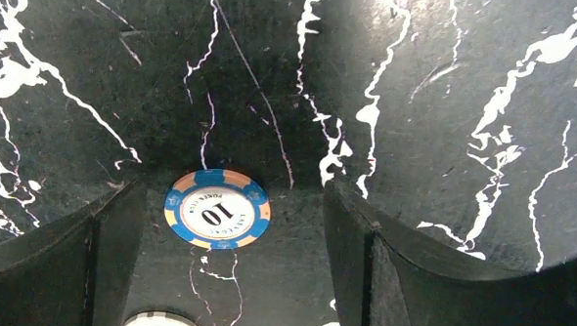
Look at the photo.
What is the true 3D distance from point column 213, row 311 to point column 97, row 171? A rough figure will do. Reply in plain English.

Straight line: 9 centimetres.

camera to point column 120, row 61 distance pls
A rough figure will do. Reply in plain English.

Maybe 12 centimetres.

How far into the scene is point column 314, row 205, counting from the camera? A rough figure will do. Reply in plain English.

Roughly 16 centimetres.

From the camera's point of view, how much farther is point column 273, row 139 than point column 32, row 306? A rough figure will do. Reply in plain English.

Depth difference is 7 centimetres.

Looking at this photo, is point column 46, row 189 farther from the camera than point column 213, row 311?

no

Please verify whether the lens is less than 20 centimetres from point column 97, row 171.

yes

